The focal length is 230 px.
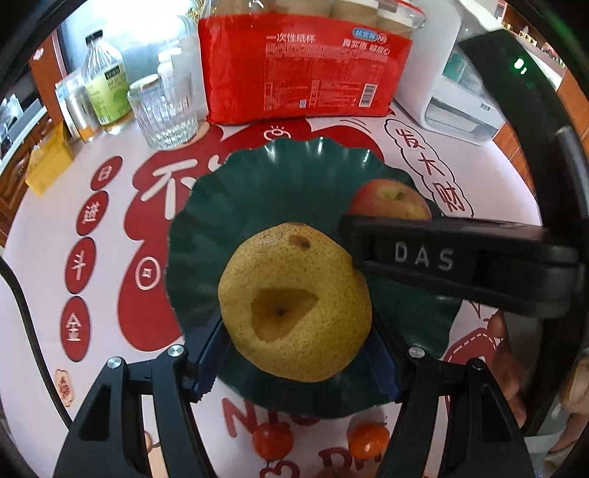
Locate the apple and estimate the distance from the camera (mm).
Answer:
(390, 202), 131 mm

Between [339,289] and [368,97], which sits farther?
[368,97]

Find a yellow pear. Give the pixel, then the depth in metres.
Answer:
[295,302], 0.084 metres

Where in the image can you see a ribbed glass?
[166,114]

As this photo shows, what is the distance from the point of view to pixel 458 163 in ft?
0.92

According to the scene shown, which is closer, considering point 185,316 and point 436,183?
point 185,316

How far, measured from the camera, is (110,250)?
0.17 metres

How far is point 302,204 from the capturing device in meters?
0.19

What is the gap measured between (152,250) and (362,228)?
17.4cm

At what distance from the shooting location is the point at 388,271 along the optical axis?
7.4 cm

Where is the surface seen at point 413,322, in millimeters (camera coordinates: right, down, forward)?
(91, 56, 149)

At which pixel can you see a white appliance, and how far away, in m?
(453, 92), 0.218 m

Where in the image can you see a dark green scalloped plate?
[265, 191]

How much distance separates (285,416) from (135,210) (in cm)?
22.9

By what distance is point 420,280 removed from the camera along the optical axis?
63mm

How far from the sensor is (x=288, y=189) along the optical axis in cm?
19.5

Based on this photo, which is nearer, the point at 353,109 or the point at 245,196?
the point at 245,196

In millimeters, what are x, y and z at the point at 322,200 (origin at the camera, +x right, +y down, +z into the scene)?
(26, -43, 195)

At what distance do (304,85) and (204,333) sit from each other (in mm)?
274

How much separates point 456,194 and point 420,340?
21.8 centimetres

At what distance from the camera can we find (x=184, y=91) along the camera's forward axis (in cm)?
19.2

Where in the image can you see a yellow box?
(48,166)

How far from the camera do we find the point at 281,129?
0.854 feet
